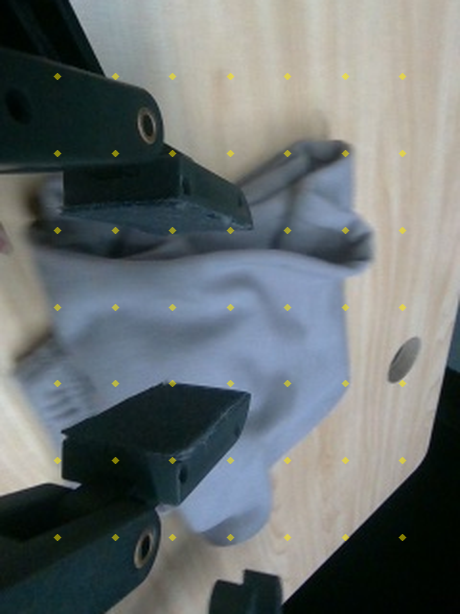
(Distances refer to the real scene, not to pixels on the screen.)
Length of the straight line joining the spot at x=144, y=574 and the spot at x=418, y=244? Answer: The segment joining the spot at x=144, y=574 and the spot at x=418, y=244 has a length of 31.1 centimeters.
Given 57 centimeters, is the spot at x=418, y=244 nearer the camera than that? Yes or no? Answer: Yes.
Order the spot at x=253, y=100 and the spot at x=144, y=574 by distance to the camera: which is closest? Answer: Weighing the spot at x=253, y=100 against the spot at x=144, y=574 for camera distance, the nearer is the spot at x=144, y=574.
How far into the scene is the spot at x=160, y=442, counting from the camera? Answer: The photo places the spot at x=160, y=442 at a depth of 8.0 centimeters.
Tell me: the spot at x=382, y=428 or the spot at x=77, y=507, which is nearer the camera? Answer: The spot at x=382, y=428 and the spot at x=77, y=507 differ in depth, and the closer of them is the spot at x=77, y=507.
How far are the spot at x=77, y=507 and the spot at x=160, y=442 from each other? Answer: From the spot at x=77, y=507 to the spot at x=160, y=442 it is 1.7 centimeters.
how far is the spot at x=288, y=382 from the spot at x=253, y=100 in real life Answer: As the crow flies, the spot at x=253, y=100 to the spot at x=288, y=382 is 14.6 centimeters.
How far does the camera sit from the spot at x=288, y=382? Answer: The spot at x=288, y=382 sits 23.5 centimeters from the camera.
